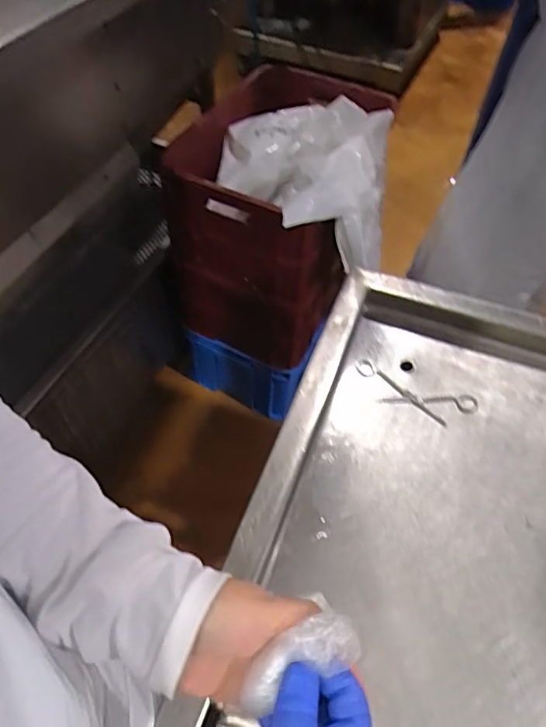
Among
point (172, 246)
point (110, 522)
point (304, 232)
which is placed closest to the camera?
point (110, 522)

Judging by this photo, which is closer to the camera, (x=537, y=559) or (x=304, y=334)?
(x=537, y=559)

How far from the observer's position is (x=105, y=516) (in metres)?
0.329

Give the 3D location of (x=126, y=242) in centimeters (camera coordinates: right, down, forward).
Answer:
(-35.2, -28.9, 126.0)

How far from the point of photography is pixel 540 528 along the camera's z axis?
596mm

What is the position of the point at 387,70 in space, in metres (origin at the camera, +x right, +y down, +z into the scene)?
(0.525, -1.347, 2.412)

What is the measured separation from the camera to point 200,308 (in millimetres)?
1306

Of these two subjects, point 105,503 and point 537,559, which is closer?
point 105,503

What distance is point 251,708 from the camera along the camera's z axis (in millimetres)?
302

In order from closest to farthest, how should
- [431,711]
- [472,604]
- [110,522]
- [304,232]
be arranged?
[110,522]
[431,711]
[472,604]
[304,232]

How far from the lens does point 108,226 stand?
1209 mm

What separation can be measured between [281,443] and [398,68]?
2.453 metres

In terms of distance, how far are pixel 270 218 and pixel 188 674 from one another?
31.49 inches

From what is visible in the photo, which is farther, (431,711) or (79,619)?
(431,711)

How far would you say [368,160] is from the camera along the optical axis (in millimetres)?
1024

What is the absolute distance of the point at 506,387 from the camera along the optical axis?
704 mm

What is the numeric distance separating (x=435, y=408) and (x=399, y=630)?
0.910 feet

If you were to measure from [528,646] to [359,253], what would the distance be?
2.437 feet

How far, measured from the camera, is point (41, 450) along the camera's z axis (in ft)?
1.168

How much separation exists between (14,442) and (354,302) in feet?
1.618

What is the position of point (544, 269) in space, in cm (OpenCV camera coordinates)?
(54.4, -18.9, 105.4)

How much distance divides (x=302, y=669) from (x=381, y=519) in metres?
0.324

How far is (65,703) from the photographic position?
0.955 feet
